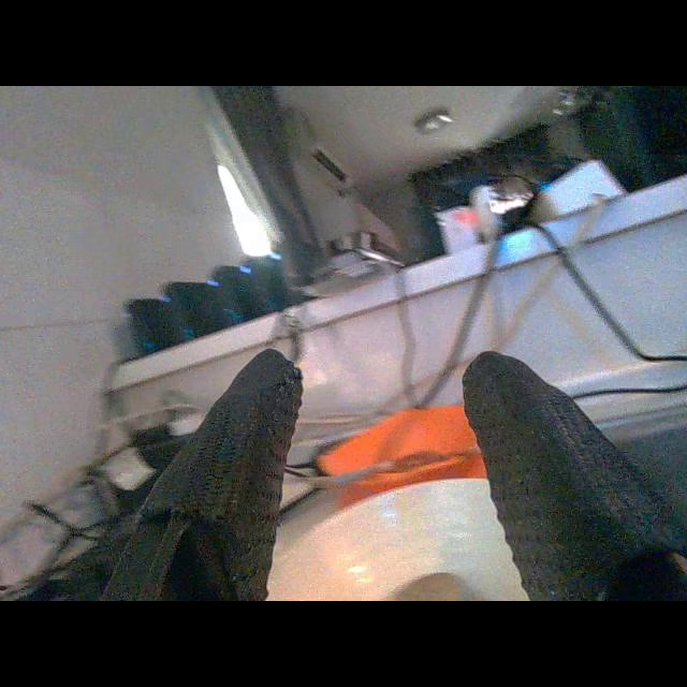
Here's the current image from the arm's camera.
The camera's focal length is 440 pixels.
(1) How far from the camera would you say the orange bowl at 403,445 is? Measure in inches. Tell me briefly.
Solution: 20.2 inches.
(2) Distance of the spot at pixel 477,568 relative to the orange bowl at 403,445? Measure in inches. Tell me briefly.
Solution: I'd say 9.7 inches.
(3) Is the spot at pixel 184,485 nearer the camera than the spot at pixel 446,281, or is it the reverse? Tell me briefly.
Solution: The spot at pixel 184,485 is closer.
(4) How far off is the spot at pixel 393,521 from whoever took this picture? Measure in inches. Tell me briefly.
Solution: Estimated at 11.9 inches.
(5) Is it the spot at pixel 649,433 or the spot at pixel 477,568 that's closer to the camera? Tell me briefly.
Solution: It's the spot at pixel 477,568.
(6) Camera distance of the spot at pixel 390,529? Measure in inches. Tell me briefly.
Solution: Its depth is about 11.7 inches.
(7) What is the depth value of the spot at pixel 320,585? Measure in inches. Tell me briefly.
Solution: Its depth is about 10.2 inches.
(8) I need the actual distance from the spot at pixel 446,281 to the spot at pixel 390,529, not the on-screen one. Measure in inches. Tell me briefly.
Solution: About 14.0 inches.
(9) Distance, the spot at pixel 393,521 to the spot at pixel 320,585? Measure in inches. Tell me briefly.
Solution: The distance is about 2.6 inches.
